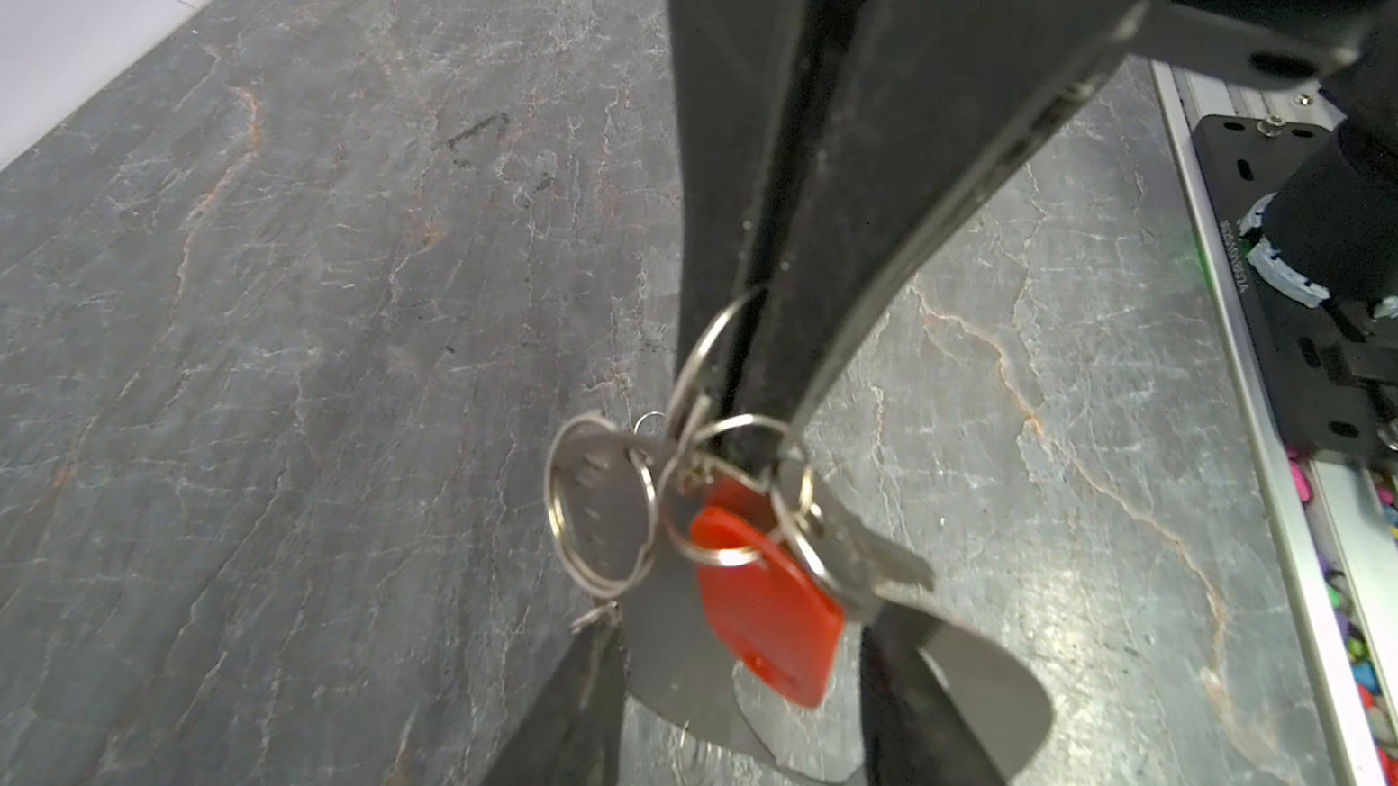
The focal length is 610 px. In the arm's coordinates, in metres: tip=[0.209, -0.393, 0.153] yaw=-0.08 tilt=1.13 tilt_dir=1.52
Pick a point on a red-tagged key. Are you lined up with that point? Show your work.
Red-tagged key: at (775, 618)
Where the gripper would land if lowered straight down: (751, 739)
Gap right in the image ≈ 0.008 m
Gap up in the image ≈ 0.002 m
Image right, in the arm's axes = (cos(yaw), sin(yaw)) = (cos(-0.08), sin(-0.08)) = (0.997, -0.080)
Image up, in the arm's axes = (-sin(yaw), cos(yaw)) = (0.080, 0.997)
Move = gap right * image right + gap up * image up = 0.008 * (0.997, -0.080) + 0.002 * (0.080, 0.997) = (0.008, 0.001) m
New position = tip + move = (0.209, -0.393) + (0.008, 0.001) = (0.217, -0.392) m
Length of the move = sqrt(0.008^2 + 0.001^2) = 0.008 m
Lined up (within 0.02 m)? 0.008 < 0.02, so yes
